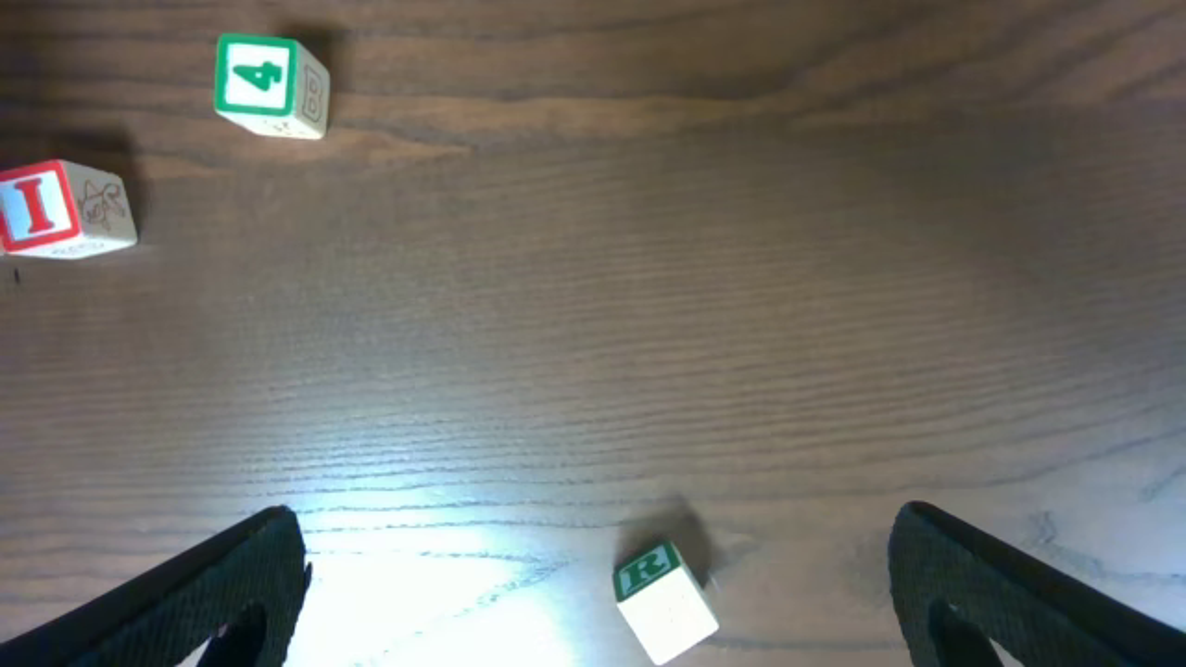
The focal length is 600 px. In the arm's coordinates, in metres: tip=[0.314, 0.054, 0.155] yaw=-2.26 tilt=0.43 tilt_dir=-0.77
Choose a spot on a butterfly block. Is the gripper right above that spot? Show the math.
Butterfly block: at (63, 201)
Spot straight below the gripper: (576, 410)
Offset right in the image ≈ -0.190 m
Offset up in the image ≈ 0.082 m
Image right, in the arm's axes = (cos(yaw), sin(yaw)) = (cos(-2.26), sin(-2.26)) = (-0.636, -0.772)
Image up, in the arm's axes = (-sin(yaw), cos(yaw)) = (0.772, -0.636)
Move = offset right * image right + offset up * image up = -0.190 * (-0.636, -0.772) + 0.082 * (0.772, -0.636) = (0.184, 0.095) m
Target = tip + move = (0.314, 0.054) + (0.184, 0.095) = (0.498, 0.149) m
Length of the move = sqrt(0.184^2 + 0.095^2) = 0.207 m
Lined up (within 0.02 m)? 0.207 >= 0.02, so no
